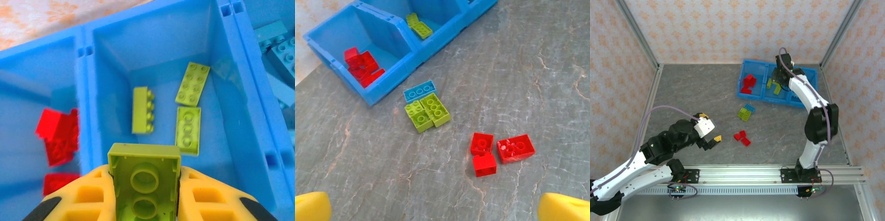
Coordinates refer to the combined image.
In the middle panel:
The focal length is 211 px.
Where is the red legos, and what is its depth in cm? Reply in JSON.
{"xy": [502, 150], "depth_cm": 32.1}
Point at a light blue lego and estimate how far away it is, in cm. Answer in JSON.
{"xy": [419, 92], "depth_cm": 43.0}
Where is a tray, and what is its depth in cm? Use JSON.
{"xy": [390, 83], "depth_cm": 44.2}
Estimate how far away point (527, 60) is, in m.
0.43
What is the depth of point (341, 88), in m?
0.53
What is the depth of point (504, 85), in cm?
40.7
